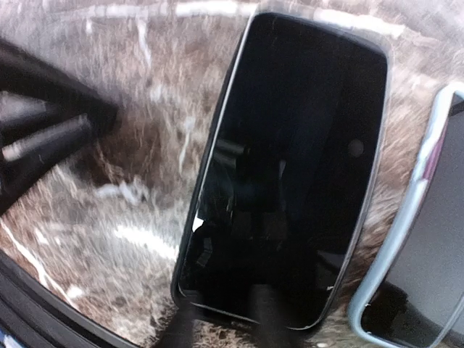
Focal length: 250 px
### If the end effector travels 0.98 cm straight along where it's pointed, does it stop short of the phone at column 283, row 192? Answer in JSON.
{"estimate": true}

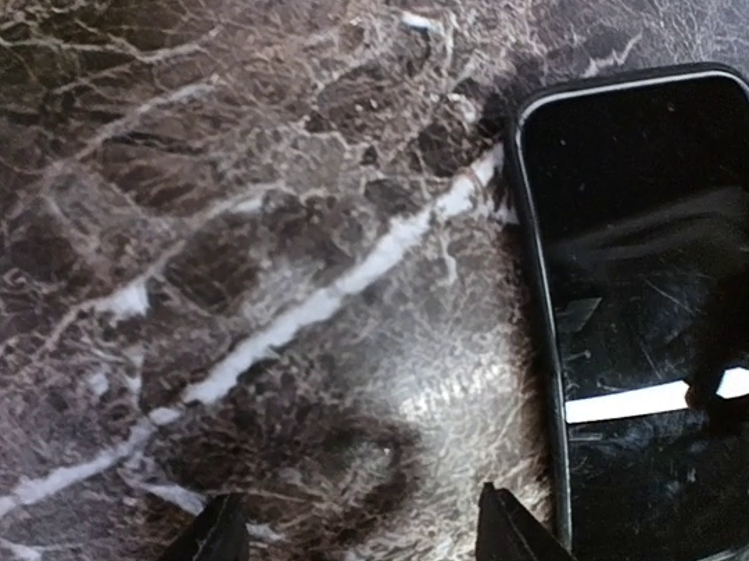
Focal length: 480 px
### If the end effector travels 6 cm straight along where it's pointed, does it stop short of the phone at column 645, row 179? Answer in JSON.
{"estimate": false}

